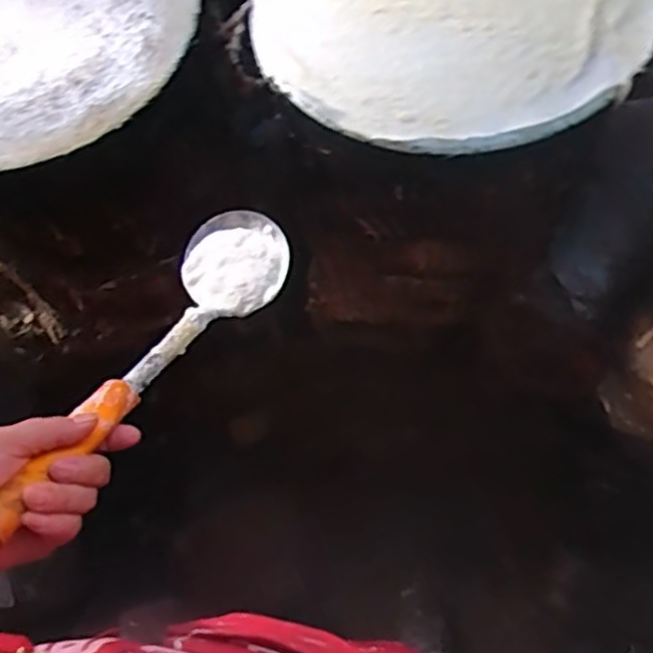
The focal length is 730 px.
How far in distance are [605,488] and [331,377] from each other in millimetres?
490

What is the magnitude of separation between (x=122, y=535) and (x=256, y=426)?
1.006 feet

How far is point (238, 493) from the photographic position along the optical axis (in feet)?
4.414

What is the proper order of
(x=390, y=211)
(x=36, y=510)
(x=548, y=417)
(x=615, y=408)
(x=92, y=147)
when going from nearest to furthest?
(x=36, y=510) < (x=92, y=147) < (x=390, y=211) < (x=615, y=408) < (x=548, y=417)

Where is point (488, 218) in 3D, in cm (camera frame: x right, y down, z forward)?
(16.7, -11.2, 76.0)

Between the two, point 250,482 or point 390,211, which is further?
point 250,482

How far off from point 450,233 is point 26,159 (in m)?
0.437

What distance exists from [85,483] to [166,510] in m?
0.934

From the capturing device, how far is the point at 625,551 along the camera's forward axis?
120.0 cm

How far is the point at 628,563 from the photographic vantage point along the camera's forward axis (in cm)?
119.6

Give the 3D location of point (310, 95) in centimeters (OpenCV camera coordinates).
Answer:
(-1.6, -21.2, 66.3)

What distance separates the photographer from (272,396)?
1343 mm

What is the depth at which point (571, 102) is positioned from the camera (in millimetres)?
634

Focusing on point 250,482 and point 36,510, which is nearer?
point 36,510

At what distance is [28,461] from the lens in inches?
16.54

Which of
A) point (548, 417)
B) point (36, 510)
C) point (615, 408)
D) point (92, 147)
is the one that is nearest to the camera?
point (36, 510)

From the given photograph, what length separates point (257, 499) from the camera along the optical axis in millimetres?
1346

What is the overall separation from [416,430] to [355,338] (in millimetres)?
201

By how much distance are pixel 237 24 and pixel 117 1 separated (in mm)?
131

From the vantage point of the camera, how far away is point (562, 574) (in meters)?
1.252

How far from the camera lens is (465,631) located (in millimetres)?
1303

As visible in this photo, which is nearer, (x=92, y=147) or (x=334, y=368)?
(x=92, y=147)

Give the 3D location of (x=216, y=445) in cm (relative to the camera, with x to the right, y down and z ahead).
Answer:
(-20.7, 22.2, 134.4)
